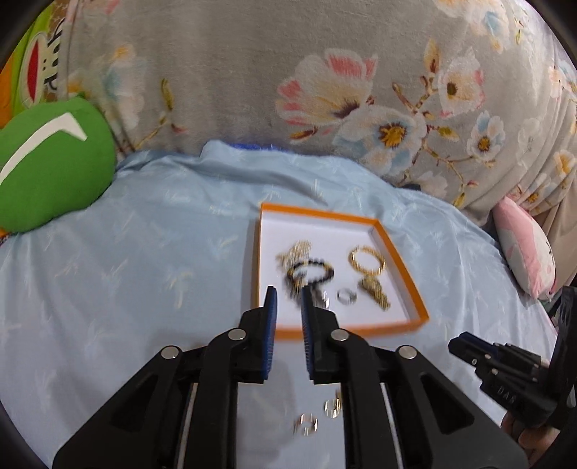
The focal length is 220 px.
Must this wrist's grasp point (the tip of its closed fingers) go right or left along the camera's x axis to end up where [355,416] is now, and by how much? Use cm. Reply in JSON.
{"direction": "right", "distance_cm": 1.7}

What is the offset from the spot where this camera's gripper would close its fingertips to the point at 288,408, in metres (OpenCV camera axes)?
(0.000, 0.115, 0.018)

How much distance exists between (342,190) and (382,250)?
0.460 ft

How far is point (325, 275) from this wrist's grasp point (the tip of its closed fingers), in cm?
16.7

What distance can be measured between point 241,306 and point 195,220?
159 millimetres

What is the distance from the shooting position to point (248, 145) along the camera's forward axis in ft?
1.42

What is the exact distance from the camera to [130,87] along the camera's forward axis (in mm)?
281

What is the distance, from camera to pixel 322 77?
32.8 centimetres

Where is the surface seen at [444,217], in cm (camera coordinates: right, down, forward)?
(38.9, -4.2, 45.4)

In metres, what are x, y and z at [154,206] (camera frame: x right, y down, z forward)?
(-0.213, -0.044, 0.304)

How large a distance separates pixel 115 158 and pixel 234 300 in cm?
43.0

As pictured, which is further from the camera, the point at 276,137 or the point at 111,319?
the point at 276,137

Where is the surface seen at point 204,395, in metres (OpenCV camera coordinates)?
(-0.021, 0.041, 0.042)

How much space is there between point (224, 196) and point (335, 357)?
0.34 meters

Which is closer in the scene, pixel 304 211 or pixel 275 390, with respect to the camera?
pixel 275 390

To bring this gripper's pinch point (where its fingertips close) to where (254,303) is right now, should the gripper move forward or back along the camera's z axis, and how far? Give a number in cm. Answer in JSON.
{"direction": "forward", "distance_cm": 10.1}

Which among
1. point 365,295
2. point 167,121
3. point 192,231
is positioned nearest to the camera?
point 365,295

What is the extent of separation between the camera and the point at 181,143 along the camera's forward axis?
40.3 cm

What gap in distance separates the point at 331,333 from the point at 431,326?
26.2 cm

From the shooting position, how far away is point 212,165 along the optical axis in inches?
14.76

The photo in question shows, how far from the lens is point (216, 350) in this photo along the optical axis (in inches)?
2.43

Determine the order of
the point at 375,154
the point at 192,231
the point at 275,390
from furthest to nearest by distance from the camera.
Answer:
the point at 375,154 → the point at 192,231 → the point at 275,390

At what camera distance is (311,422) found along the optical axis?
13.9 cm

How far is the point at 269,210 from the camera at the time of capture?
0.35 meters

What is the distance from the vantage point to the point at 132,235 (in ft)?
0.83

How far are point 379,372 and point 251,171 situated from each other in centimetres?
37.2

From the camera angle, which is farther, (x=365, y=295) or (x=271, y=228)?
(x=271, y=228)
